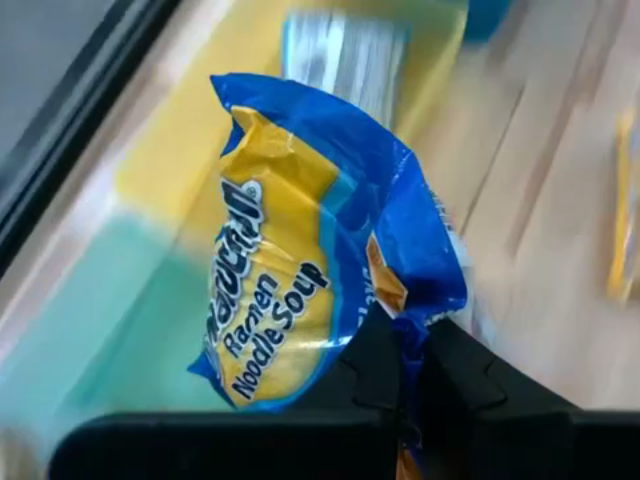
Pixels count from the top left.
The front-to-back separation from the surface at (259, 158) back to the surface at (515, 94) is 251 mm.
The offset in depth of the surface at (27, 83) relative to the surface at (388, 118) is 138 mm.
Depth-wise, of the surface at (571, 268) and the surface at (48, 63), the nearer is the surface at (571, 268).
From the viewpoint of this photo, the surface at (606, 196) is 319 mm away.
